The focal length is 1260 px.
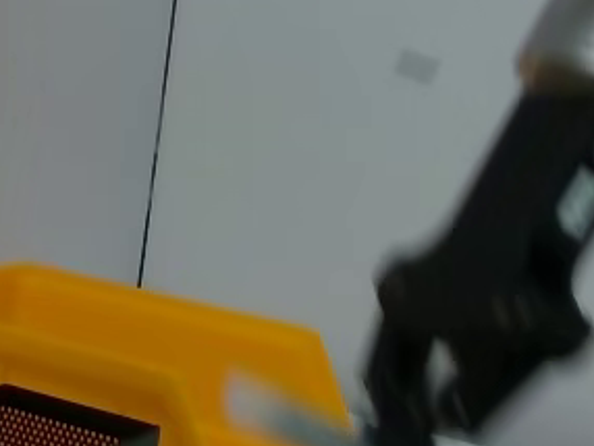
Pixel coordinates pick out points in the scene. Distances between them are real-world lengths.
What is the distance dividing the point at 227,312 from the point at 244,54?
1.273 feet

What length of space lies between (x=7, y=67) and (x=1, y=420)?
34.5 centimetres

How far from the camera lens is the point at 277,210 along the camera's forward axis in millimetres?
992

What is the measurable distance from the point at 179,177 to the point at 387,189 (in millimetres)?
166

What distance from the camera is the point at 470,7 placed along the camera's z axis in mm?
943

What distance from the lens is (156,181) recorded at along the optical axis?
1.011m

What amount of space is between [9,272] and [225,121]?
0.352 m

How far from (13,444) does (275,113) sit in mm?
538

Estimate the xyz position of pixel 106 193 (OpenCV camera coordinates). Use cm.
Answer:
(-14.2, -2.2, 94.1)

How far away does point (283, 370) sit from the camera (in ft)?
2.040

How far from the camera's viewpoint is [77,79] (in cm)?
86.4

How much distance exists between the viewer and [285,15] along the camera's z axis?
97.4cm

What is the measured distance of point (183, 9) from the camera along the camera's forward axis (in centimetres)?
99.0

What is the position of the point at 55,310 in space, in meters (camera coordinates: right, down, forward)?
(-0.130, 0.047, 0.673)

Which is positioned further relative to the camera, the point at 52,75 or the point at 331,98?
the point at 331,98

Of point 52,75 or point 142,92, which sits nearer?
point 52,75

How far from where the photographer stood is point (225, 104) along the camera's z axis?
992mm

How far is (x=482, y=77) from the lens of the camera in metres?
0.947

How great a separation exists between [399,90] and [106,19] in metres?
0.228

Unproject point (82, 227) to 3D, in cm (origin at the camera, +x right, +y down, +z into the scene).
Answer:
(-15.6, 0.3, 91.0)

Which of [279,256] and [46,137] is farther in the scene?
[279,256]
